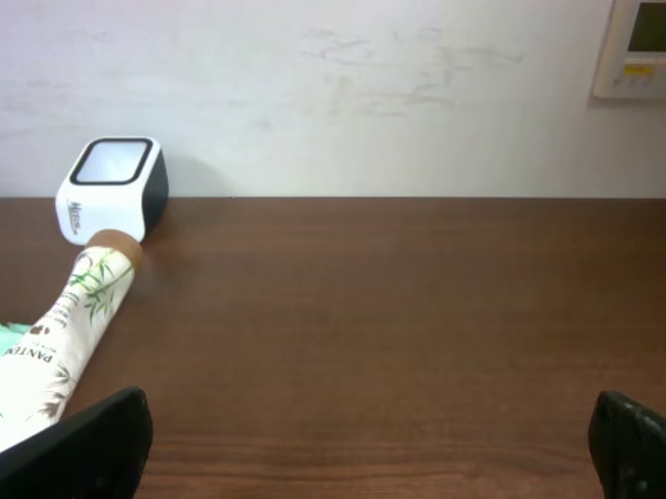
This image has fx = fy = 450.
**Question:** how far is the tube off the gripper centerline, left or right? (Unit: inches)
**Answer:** 8.6 in to the left

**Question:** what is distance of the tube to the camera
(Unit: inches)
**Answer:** Around 10.6 in

